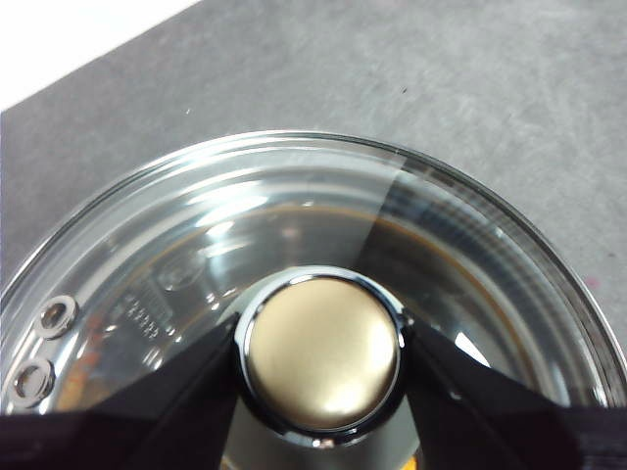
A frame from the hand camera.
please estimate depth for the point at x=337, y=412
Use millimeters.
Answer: Maybe 108 mm.
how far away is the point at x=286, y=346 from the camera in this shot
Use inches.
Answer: Around 4.6 in.
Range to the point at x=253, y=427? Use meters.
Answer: It's 0.131 m away.
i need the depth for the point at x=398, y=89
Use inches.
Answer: Approximately 19.0 in.
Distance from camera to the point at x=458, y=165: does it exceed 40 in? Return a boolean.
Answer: False
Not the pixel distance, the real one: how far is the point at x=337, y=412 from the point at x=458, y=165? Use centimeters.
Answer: Around 36.0 cm.
